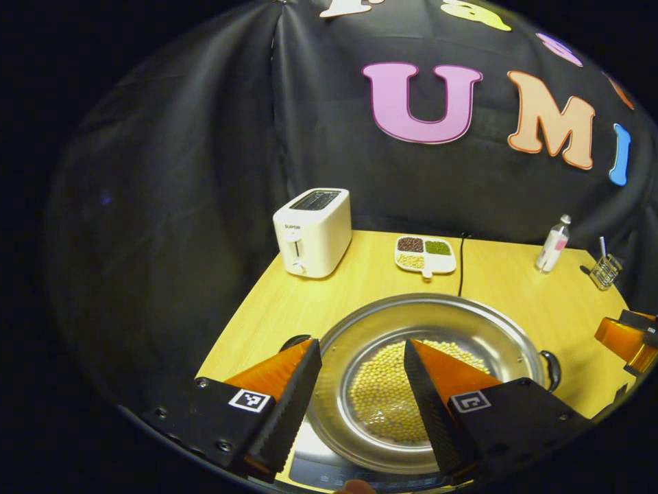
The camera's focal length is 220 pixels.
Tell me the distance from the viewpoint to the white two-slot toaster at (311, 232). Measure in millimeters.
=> 441
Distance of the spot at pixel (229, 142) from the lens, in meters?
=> 0.471
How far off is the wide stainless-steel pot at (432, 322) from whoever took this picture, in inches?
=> 10.4
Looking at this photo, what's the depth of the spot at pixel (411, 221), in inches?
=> 26.9
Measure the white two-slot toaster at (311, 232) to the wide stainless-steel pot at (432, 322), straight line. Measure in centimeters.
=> 29.5
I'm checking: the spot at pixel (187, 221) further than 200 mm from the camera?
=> yes
